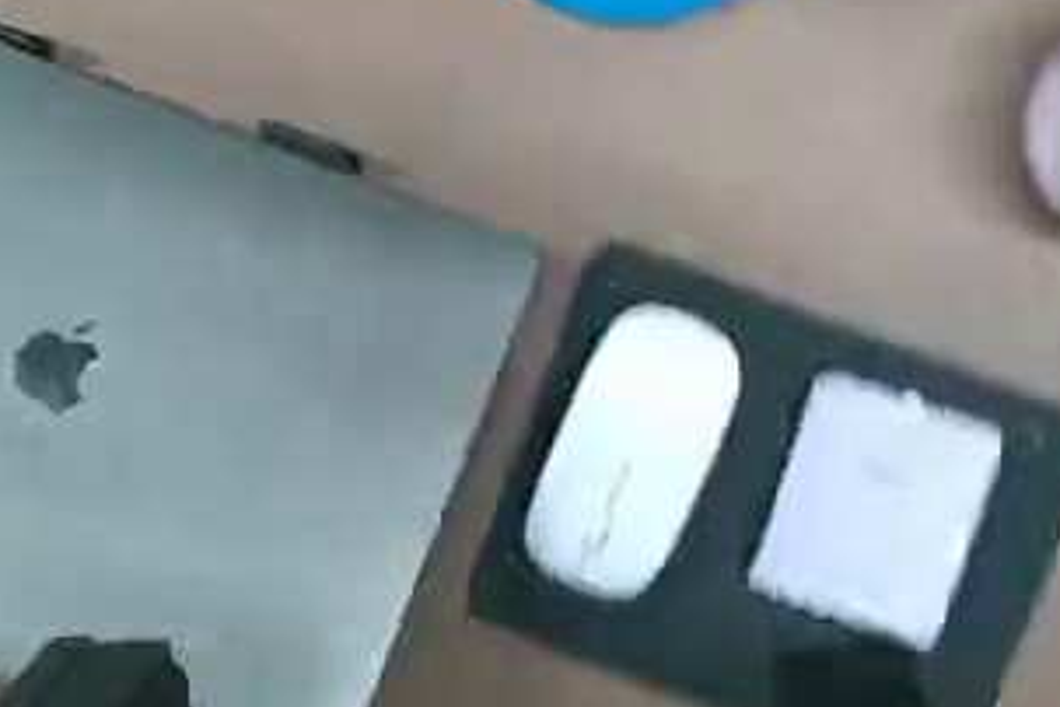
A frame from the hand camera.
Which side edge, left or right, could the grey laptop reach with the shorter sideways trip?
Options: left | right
left
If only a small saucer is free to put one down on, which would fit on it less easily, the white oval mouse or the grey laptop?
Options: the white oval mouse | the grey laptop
the grey laptop
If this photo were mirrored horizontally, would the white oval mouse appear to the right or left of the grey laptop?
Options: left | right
left
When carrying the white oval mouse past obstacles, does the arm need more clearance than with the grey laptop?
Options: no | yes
no
